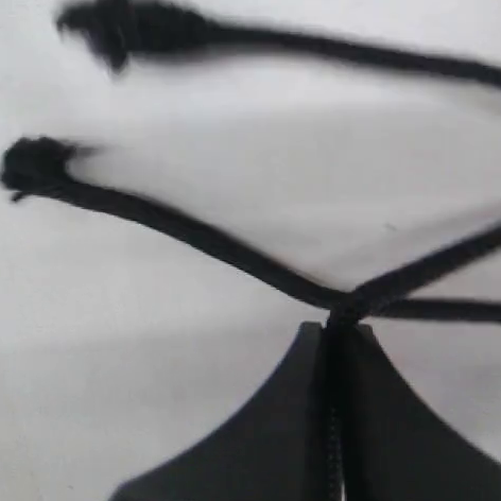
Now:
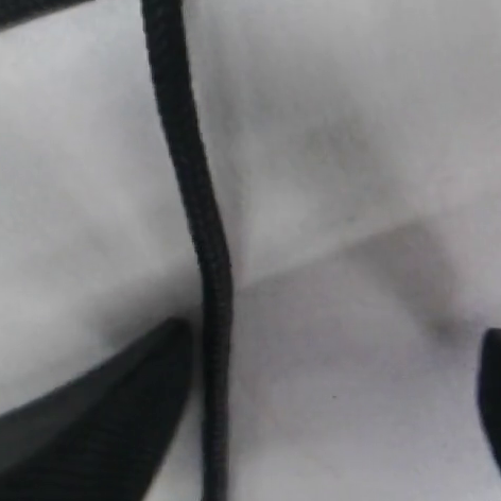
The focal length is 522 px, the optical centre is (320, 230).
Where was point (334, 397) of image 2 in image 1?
out of view
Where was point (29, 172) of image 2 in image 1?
[462, 393]
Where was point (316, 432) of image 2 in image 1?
out of view
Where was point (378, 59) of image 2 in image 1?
out of view
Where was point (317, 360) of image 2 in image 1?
out of view
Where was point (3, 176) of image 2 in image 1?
[446, 391]
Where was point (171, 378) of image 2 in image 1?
on the gripper
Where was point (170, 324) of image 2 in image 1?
on the gripper
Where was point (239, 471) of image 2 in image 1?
out of view
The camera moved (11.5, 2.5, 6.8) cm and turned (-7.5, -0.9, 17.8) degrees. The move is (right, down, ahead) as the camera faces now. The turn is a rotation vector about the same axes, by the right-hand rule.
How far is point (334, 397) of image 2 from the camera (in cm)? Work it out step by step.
Same point in image 1: out of view, so can't triangulate
Depth by eye ≈ 12.9 cm
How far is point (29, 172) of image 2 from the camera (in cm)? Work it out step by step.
Same point in image 1: (462, 393)
Lens distortion: small
Without the rotation = (462, 393) rotated by (7.5, 0.9, -17.8) degrees = (499, 272)
Disparity in x = 499 − 29 = 470 px
Pixels from centre = 499 − 320 = 179 px
Depth = (focal length × move right − pixels from centre × move ahead) ÷ disparity = (522 × 11.5 − 179 × 6.8) ÷ 470 = (6003 − 1217.2) ÷ 470 = 4785.8 ÷ 470 = 10.2 cm
